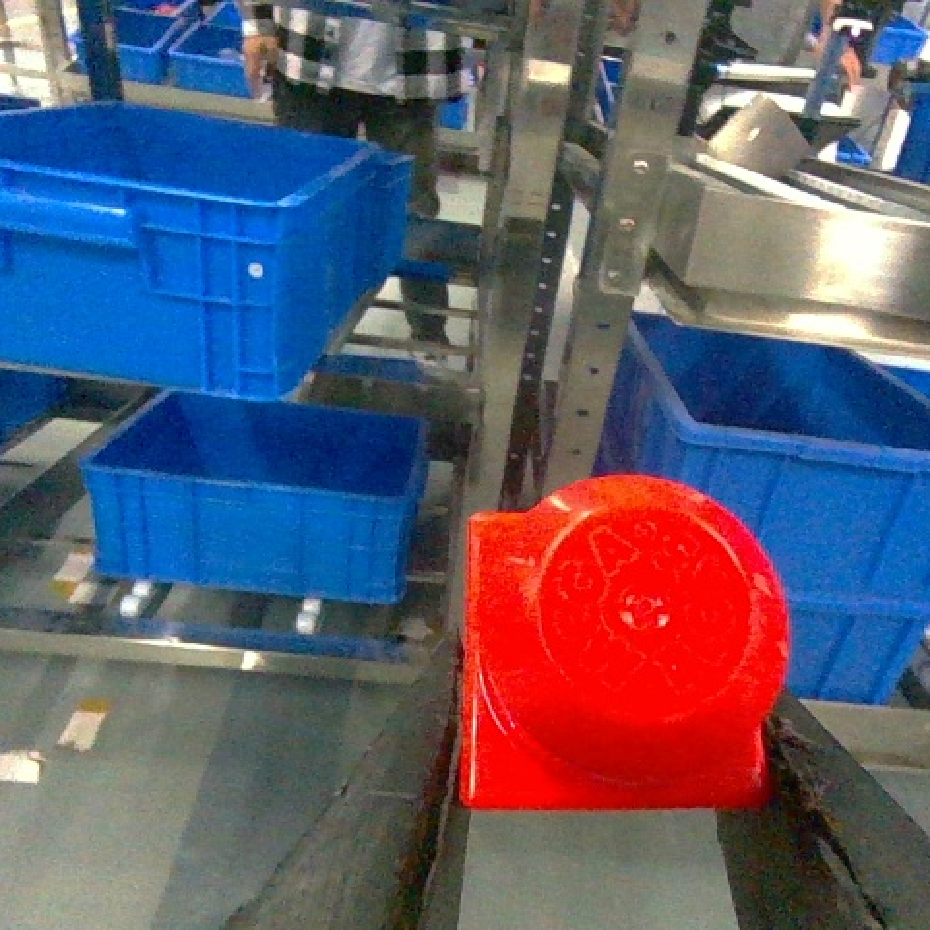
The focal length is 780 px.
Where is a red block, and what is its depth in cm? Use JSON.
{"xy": [626, 650], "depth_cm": 6.7}
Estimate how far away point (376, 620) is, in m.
1.117
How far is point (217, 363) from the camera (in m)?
0.626
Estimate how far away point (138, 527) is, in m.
1.017
